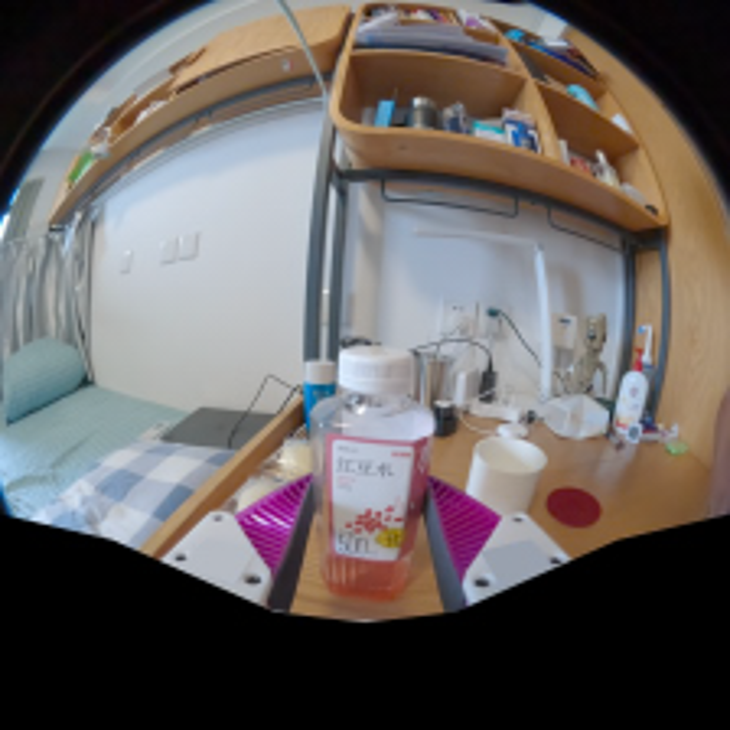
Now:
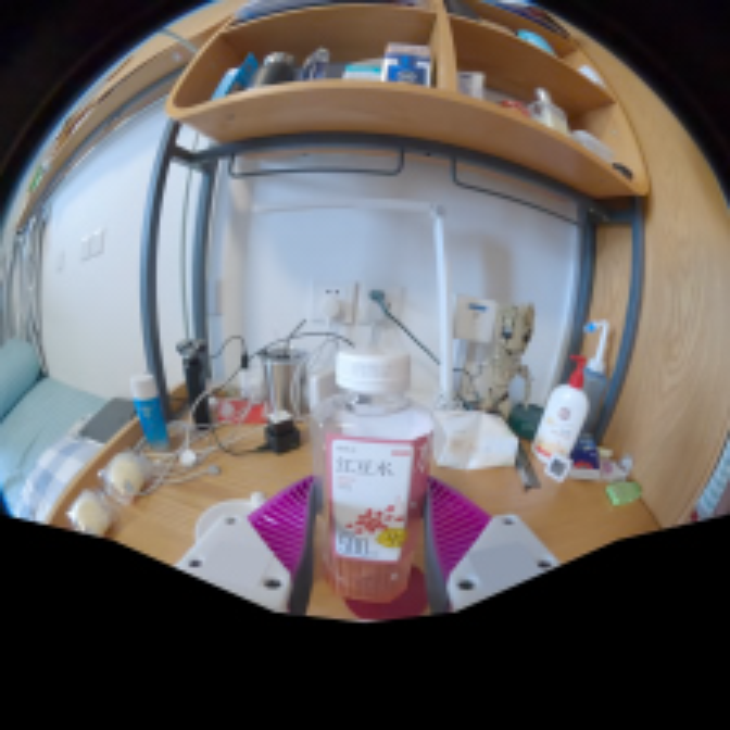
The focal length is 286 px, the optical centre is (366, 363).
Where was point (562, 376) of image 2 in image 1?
[620, 375]
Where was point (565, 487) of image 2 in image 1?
[640, 446]
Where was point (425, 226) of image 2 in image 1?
[527, 257]
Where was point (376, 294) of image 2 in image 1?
[493, 312]
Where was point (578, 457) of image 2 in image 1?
[645, 425]
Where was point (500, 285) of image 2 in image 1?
[575, 303]
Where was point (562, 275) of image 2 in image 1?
[614, 294]
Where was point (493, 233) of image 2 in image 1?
[568, 262]
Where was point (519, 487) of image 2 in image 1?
[612, 448]
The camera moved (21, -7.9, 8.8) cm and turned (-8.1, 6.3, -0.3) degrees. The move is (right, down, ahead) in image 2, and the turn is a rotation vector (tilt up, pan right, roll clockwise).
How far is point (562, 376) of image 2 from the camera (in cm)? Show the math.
Same point in image 1: (620, 375)
Lens distortion: too large to triangulate
Depth by eye ≈ 56.0 cm
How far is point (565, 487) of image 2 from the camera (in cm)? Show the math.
Same point in image 1: (640, 446)
Lens distortion: too large to triangulate
Depth by eye ≈ 34.4 cm
